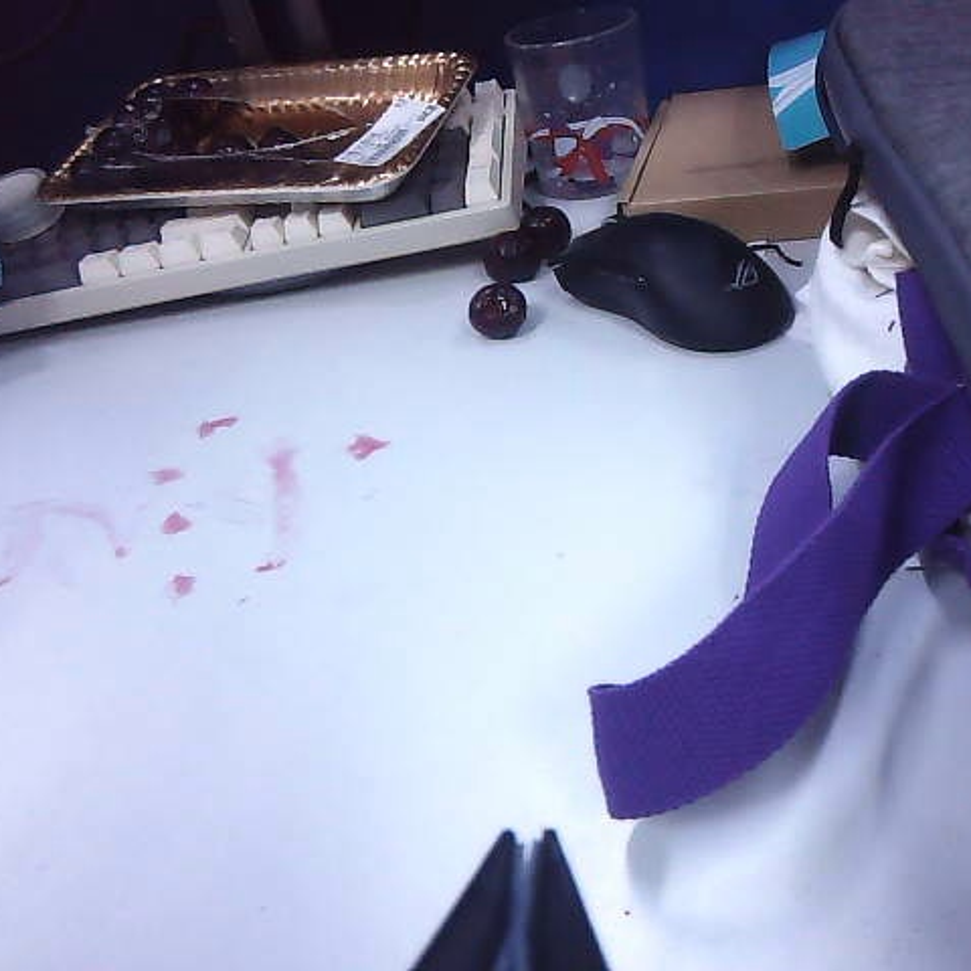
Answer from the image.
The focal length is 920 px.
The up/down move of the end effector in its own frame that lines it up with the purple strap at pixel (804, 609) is 5.9 cm down.
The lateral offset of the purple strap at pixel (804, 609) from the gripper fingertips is 5.2 cm to the right.
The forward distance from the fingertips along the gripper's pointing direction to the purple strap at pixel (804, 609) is 11.1 cm.
